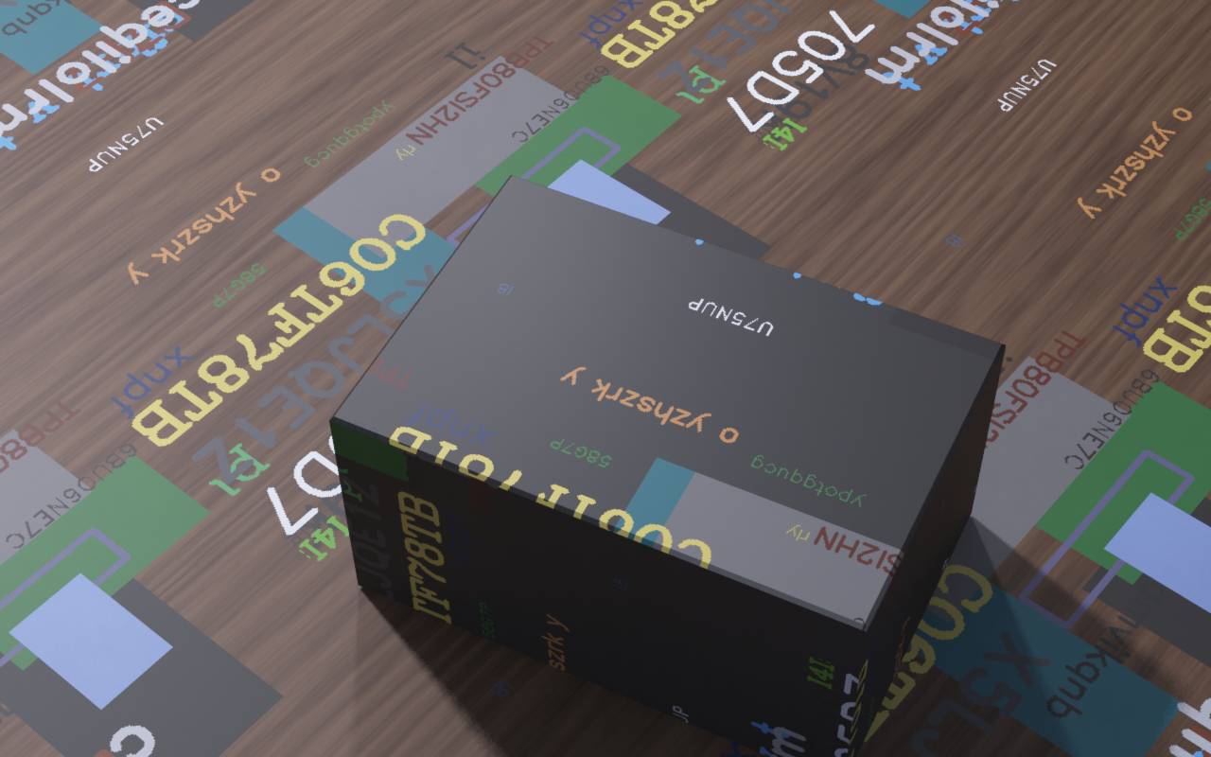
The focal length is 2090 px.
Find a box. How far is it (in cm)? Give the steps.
Pixel: (667, 468)
Opposite edges: (387, 342), (942, 574)
Span in the image = √((942 − 387)² + (574 − 342)²) = 602 px
True span ≈ 13.0 cm
Depth = focal length × true span / span in the image = 2090 × 13.0 / 602 = 45.1 cm
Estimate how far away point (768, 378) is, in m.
0.426
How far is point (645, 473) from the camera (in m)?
0.411
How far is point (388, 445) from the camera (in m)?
0.418
